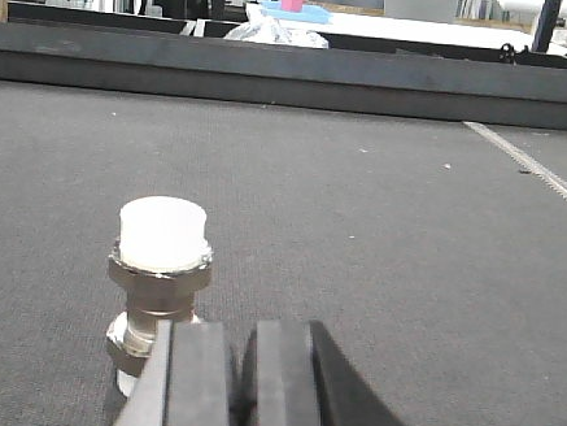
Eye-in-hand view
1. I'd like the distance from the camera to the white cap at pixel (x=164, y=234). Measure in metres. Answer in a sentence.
The z-distance from the camera to the white cap at pixel (x=164, y=234) is 0.307 metres.
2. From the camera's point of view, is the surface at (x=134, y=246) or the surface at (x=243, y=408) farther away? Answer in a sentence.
Checking the surface at (x=243, y=408) against the surface at (x=134, y=246), the farther from the camera turns out to be the surface at (x=134, y=246).
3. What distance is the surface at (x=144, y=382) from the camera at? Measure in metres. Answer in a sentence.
The image puts the surface at (x=144, y=382) at a depth of 0.096 metres.
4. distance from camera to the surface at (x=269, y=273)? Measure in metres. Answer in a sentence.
Along the camera's viewing axis, the surface at (x=269, y=273) is 0.445 metres out.
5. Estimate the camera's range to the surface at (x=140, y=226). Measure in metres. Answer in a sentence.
From the look of it, the surface at (x=140, y=226) is 0.307 metres from the camera.
